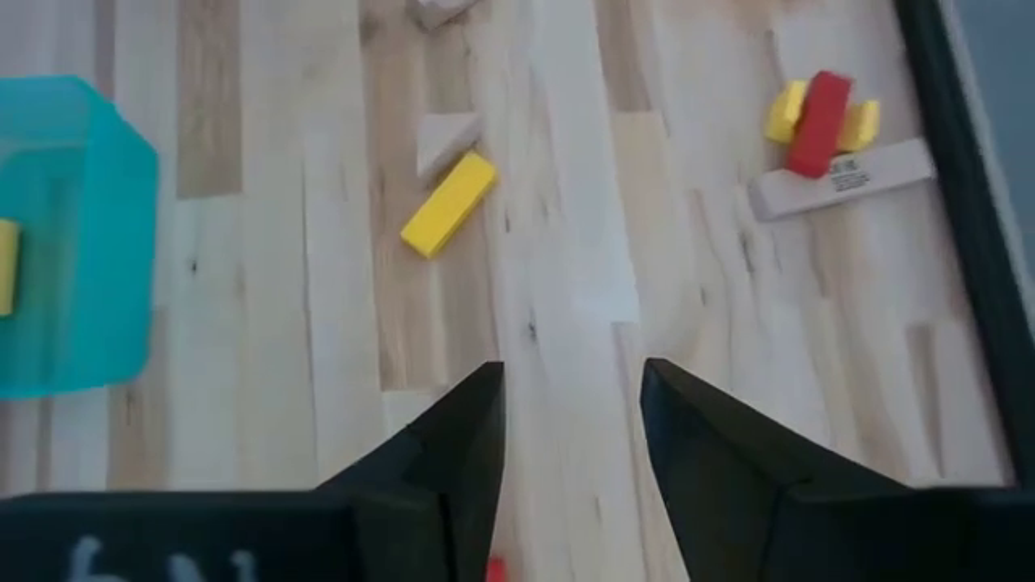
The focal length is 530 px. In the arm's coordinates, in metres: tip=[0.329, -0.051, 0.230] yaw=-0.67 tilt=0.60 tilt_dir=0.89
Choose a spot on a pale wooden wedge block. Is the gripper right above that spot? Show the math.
Pale wooden wedge block: pixel (875, 170)
Spot straight below the gripper: (537, 411)
Error right in the image ≈ 0.232 m
Error up in the image ≈ 0.162 m
Image right, in the arm's axes = (cos(yaw), sin(yaw)) = (cos(-0.67), sin(-0.67)) = (0.784, -0.621)
Image up, in the arm's axes = (-sin(yaw), cos(yaw)) = (0.621, 0.784)
Move = error right × image right + error up × image up = 0.232 × (0.784, -0.621) + 0.162 × (0.621, 0.784) = (0.282, -0.017) m
Goal = tip + move = (0.329, -0.051) + (0.282, -0.017) = (0.611, -0.068) m
Length of the move = √(0.282² + (-0.017)²) = 0.283 m
Lined up (within 0.02 m)? 0.283 ≥ 0.02, so no
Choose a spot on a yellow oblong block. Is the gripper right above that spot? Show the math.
Yellow oblong block: pixel (8, 227)
Spot straight below the gripper: (537, 411)
Error right in the image ≈ -0.346 m
Error up in the image ≈ 0.113 m
Image right, in the arm's axes = (cos(yaw), sin(yaw)) = (cos(-0.67), sin(-0.67)) = (0.784, -0.621)
Image up, in the arm's axes = (-sin(yaw), cos(yaw)) = (0.621, 0.784)
Move = error right × image right + error up × image up = -0.346 × (0.784, -0.621) + 0.113 × (0.621, 0.784) = (-0.201, 0.303) m
Goal = tip + move = (0.329, -0.051) + (-0.201, 0.303) = (0.128, 0.252) m
Length of the move = √((-0.201)² + 0.303²) = 0.364 m
Lined up (within 0.02 m)? 0.364 ≥ 0.02, so no
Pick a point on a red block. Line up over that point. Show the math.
Red block: pixel (825, 110)
Spot straight below the gripper: (537, 411)
Error right in the image ≈ 0.192 m
Error up in the image ≈ 0.198 m
Image right, in the arm's axes = (cos(yaw), sin(yaw)) = (cos(-0.67), sin(-0.67)) = (0.784, -0.621)
Image up, in the arm's axes = (-sin(yaw), cos(yaw)) = (0.621, 0.784)
Move = error right × image right + error up × image up = 0.192 × (0.784, -0.621) + 0.198 × (0.621, 0.784) = (0.273, 0.036) m
Goal = tip + move = (0.329, -0.051) + (0.273, 0.036) = (0.602, -0.015) m
Length of the move = √(0.273² + 0.036²) = 0.275 m
Lined up already (within 0.02 m)? 0.275 ≥ 0.02, so no
